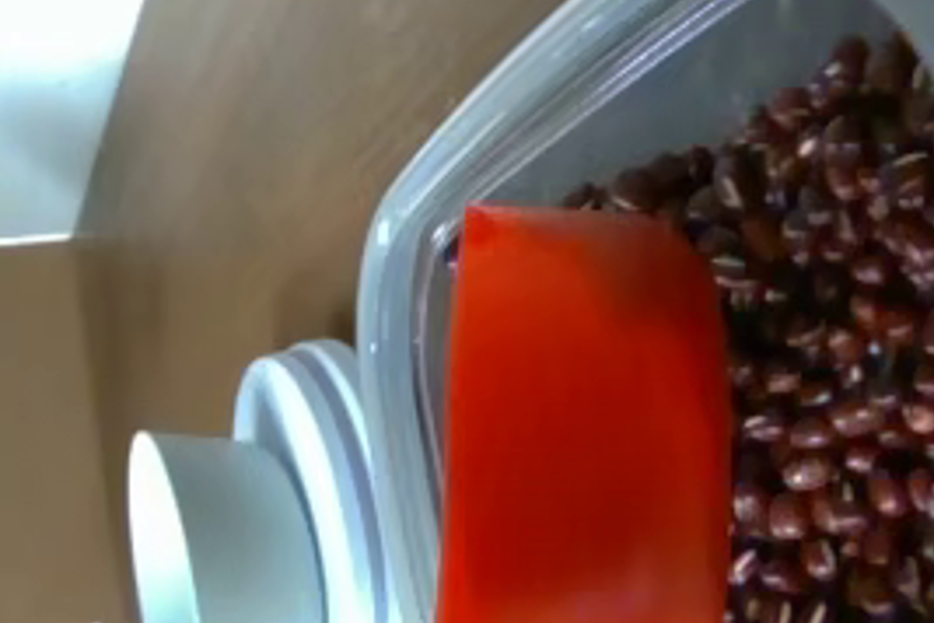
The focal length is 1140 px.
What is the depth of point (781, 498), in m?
0.159
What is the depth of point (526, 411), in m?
0.117
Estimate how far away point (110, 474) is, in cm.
115.1
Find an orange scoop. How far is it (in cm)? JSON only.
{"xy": [585, 488], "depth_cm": 11.6}
